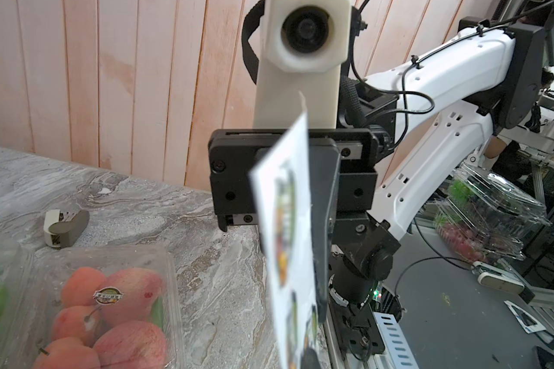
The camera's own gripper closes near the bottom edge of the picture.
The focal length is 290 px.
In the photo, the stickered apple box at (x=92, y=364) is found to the left of the gripper.
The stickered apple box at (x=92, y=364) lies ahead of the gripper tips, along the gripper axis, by four inches.
